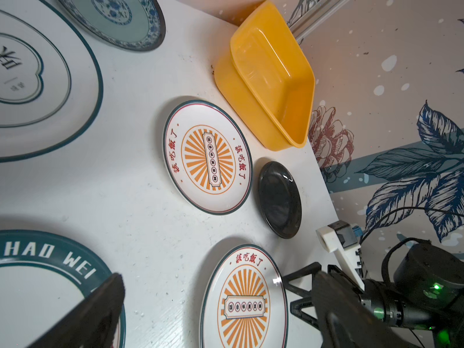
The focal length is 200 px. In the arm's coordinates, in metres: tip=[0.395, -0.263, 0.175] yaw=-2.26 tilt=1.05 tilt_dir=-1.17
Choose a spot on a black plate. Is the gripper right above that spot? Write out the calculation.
Black plate: at (277, 189)
Where the gripper would land: (119, 272)
Gap right in the picture ≈ 0.291 m
Gap up in the picture ≈ 0.142 m
Picture right, in the arm's axes = (cos(yaw), sin(yaw)) = (cos(-2.26), sin(-2.26)) = (-0.636, -0.772)
Picture up, in the arm's axes = (-sin(yaw), cos(yaw)) = (0.772, -0.636)
Move = gap right × picture right + gap up × picture up = 0.291 × (-0.636, -0.772) + 0.142 × (0.772, -0.636) = (-0.075, -0.315) m
New position = tip + move = (0.395, -0.263) + (-0.075, -0.315) = (0.320, -0.578) m
Distance to move = √((-0.075)² + (-0.315)²) = 0.324 m
Lined up (within 0.02 m)? 0.324 ≥ 0.02, so no
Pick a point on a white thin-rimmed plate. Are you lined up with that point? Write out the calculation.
White thin-rimmed plate: at (208, 157)
Where the gripper would land: (119, 272)
Gap right in the picture ≈ 0.108 m
Gap up in the picture ≈ 0.157 m
Picture right, in the arm's axes = (cos(yaw), sin(yaw)) = (cos(-2.26), sin(-2.26)) = (-0.636, -0.772)
Picture up, in the arm's axes = (-sin(yaw), cos(yaw)) = (0.772, -0.636)
Move = gap right × picture right + gap up × picture up = 0.108 × (-0.636, -0.772) + 0.157 × (0.772, -0.636) = (0.053, -0.183) m
New position = tip + move = (0.395, -0.263) + (0.053, -0.183) = (0.448, -0.446) m
Distance to move = √(0.053² + (-0.183)²) = 0.191 m
Lined up (within 0.02 m)? 0.191 ≥ 0.02, so no
